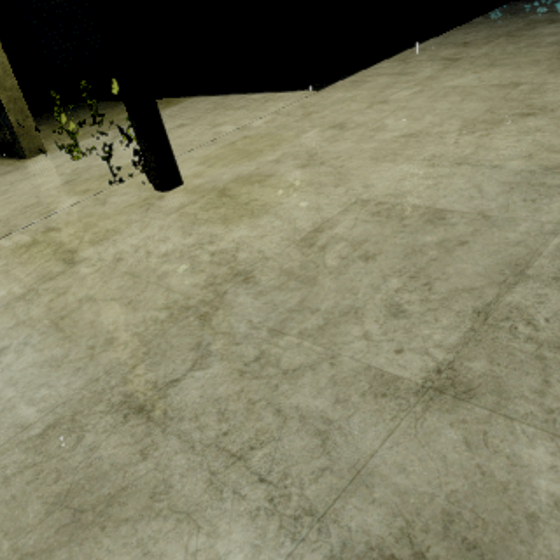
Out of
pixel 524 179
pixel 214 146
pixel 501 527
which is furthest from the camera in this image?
pixel 214 146

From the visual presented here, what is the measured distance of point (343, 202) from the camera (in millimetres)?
3463

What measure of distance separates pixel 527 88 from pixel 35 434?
4513 millimetres

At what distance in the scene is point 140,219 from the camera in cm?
407

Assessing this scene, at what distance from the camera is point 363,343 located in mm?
2218

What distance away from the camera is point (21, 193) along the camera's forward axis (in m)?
5.50

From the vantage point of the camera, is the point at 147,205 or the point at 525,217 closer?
the point at 525,217

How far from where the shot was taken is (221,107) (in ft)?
22.9

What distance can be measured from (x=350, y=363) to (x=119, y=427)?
0.89 m

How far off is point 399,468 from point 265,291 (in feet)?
4.10

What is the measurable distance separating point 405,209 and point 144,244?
1673 millimetres

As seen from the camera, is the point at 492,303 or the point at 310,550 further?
the point at 492,303

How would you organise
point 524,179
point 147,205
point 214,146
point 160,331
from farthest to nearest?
point 214,146 > point 147,205 > point 524,179 > point 160,331

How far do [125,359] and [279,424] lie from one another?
2.96 feet

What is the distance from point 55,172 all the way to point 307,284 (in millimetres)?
4270

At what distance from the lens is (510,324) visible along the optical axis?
6.87 feet

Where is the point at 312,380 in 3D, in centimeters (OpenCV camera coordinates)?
(12, 36, 211)

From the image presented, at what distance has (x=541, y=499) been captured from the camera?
4.89ft

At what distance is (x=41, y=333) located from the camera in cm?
294

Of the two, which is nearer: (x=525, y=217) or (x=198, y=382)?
(x=198, y=382)

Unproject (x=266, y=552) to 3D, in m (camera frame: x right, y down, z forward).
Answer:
(-0.03, 0.71, 1.57)

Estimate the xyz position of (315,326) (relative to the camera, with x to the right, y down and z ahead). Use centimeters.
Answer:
(16, 19, 240)

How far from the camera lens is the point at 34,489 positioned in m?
2.00
